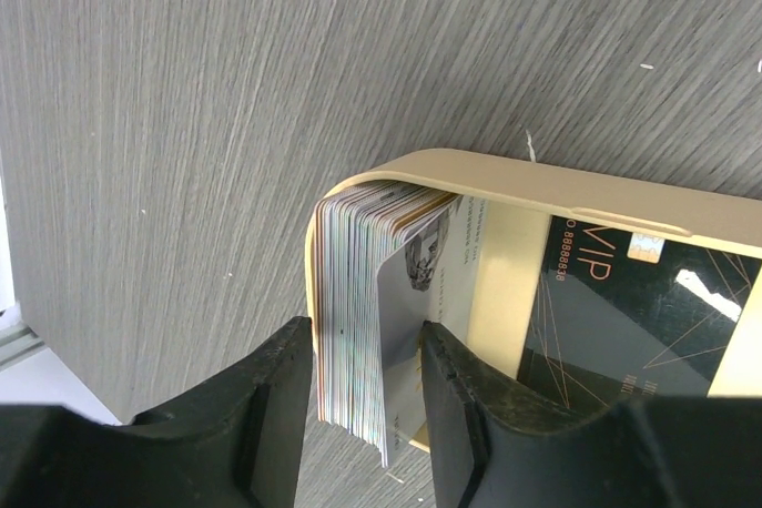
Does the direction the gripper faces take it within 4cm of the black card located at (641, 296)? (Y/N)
N.
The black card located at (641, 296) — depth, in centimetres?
Approx. 14.9cm.
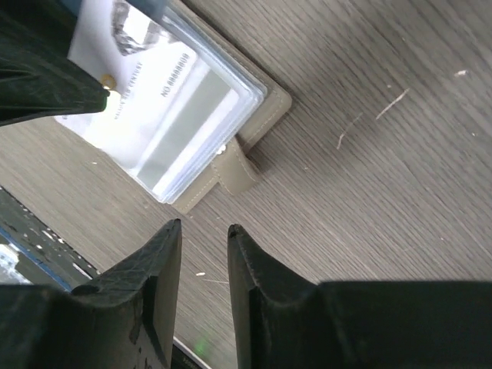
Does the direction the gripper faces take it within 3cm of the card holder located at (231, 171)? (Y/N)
Y.
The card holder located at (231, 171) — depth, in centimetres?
Approx. 17.6cm.
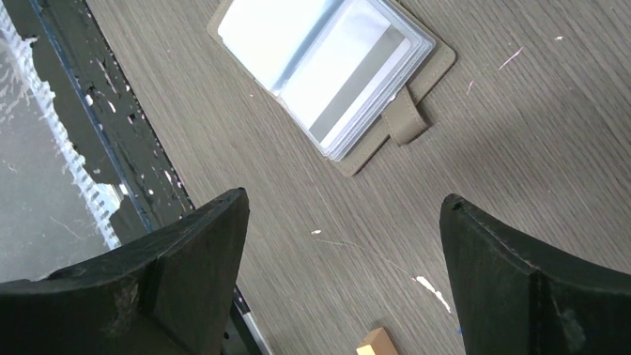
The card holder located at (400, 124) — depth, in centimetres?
Approx. 24.1cm.
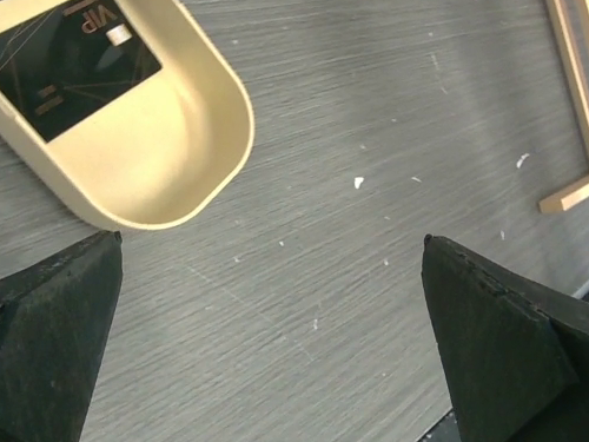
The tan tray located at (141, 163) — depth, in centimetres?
Approx. 27.1cm.
